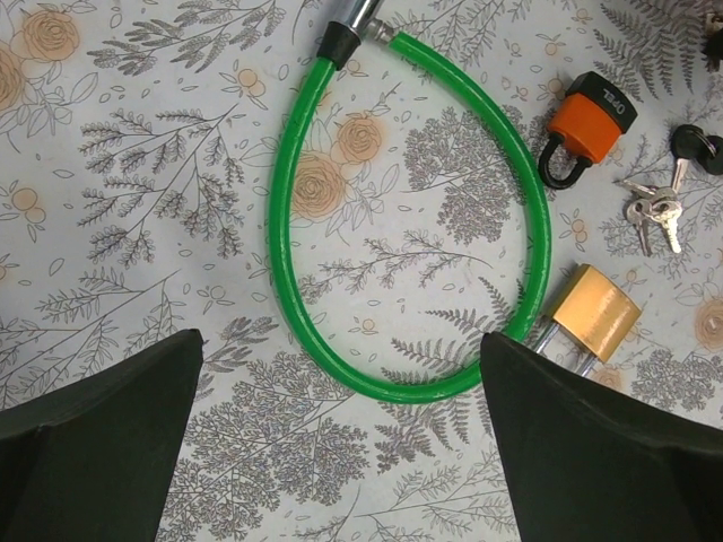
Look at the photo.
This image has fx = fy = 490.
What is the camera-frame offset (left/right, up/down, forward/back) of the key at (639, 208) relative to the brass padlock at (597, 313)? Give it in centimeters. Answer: right 4.0; up 7.3; forward 1.7
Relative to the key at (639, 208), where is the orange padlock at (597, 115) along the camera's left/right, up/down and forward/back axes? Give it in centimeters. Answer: left 4.8; up 5.4; back 3.5
